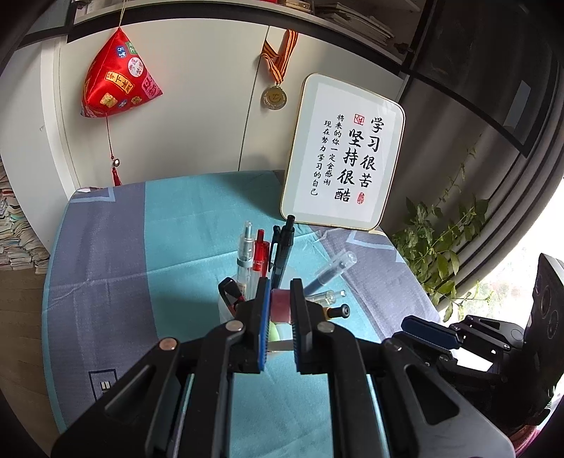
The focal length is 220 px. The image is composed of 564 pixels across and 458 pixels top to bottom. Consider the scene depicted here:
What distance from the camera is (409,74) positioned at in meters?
0.520

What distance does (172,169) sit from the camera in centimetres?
54.0

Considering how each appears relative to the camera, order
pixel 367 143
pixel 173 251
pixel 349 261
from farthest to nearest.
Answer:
pixel 367 143
pixel 173 251
pixel 349 261

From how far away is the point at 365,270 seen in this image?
0.322 m

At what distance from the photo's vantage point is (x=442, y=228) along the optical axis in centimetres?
59.5

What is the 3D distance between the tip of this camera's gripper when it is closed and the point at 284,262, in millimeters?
35

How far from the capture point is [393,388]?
0.157 ft

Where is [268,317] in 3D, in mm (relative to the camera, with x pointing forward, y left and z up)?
(92, 7, -40)

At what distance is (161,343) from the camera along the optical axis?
0.209 ft

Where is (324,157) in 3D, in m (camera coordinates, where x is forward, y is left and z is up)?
(0.316, -0.064, 0.111)

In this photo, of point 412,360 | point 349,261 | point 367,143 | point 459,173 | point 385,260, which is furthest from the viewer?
point 459,173

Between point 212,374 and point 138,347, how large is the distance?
0.628ft

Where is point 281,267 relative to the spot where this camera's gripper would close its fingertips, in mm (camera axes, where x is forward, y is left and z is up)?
(36, 1, 6)

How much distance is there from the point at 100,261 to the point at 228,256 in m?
0.185

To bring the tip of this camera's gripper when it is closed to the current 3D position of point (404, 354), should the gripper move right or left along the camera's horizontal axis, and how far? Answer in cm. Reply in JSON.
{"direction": "right", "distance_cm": 4.4}

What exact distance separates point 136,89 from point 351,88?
0.401m

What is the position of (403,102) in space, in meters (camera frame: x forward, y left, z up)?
(0.660, -0.482, 0.512)

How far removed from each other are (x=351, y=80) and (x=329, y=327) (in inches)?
27.29

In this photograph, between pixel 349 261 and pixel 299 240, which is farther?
pixel 299 240

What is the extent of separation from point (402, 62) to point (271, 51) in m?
0.505

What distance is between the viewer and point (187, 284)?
23.5 cm

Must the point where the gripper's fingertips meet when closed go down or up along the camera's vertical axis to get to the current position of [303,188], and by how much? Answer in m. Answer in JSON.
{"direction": "up", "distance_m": 0.099}

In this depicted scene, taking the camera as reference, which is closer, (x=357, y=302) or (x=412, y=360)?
(x=412, y=360)

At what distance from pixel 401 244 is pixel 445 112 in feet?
1.684

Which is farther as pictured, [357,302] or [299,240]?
[299,240]

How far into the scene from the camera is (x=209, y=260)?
0.872 feet

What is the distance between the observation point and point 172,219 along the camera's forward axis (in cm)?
29.2
